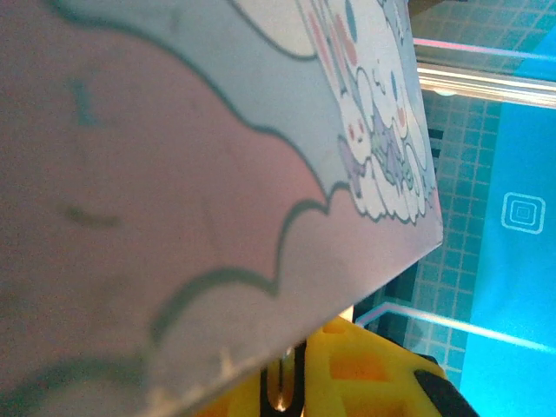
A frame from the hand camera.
> Tell me the distance between the camera and the spot at pixel (x=493, y=144). Give it in metres.
0.698
> From where this photo was taken, how far away is the spot at pixel (x=420, y=278)? Give it in metres.
0.662
> Please determine whether the spot at pixel (x=460, y=135) is closer to the camera than the spot at pixel (x=446, y=24). Answer yes or no.
No.
> What depth does the camera see the spot at pixel (x=538, y=218) at? Give it in metres.
0.655
> What's the distance from my viewpoint to the spot at pixel (x=495, y=316)? Give it in metres.
0.628
